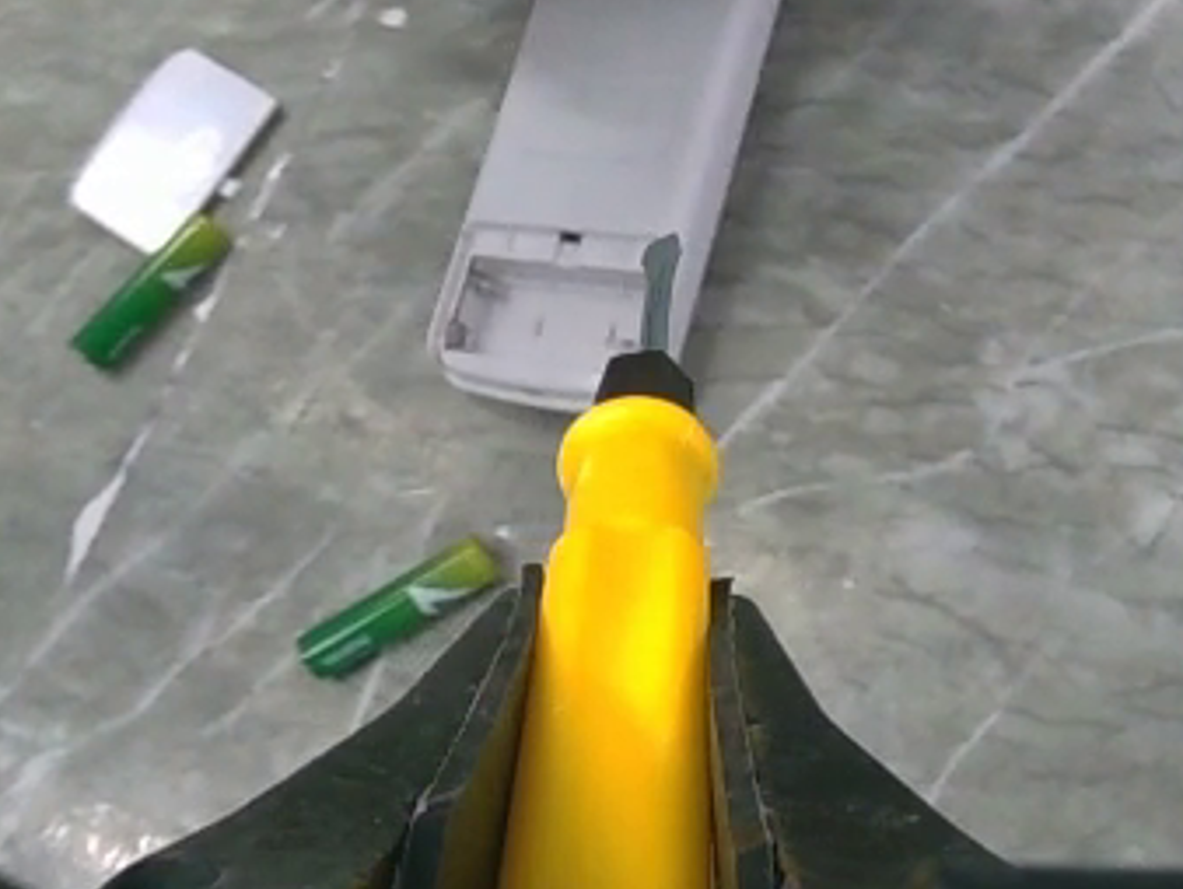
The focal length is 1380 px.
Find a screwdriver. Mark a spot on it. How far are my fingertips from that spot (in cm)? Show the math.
Where the fingertips would meet: pixel (624, 626), depth ≈ 14.9 cm
Screwdriver: pixel (603, 866), depth ≈ 10.4 cm
Ahead = object depth − fingertip depth = 10.4 − 14.9 = -4.5 cm
Right of the fingertips ≈ 0.0 cm
Down from the fingertips ≈ 1.3 cm
Straight-line distance = √(ahead² + right² + down²) = √((-4.5)² + 0.0² + 1.3²) = 4.7 cm
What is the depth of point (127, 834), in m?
0.284
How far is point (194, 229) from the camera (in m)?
0.320
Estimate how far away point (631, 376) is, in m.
0.170
